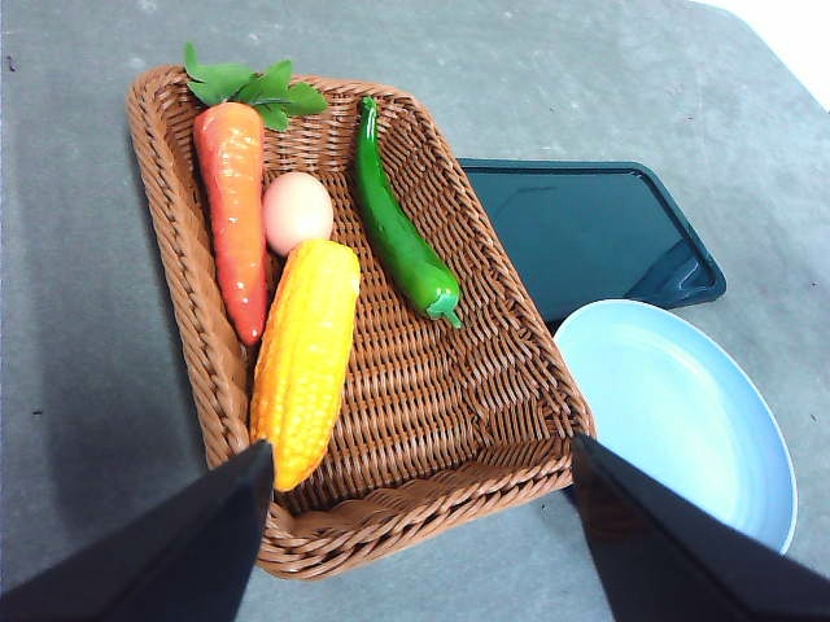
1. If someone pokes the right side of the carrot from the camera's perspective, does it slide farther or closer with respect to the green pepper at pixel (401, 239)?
farther
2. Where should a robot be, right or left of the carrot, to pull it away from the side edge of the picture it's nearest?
right
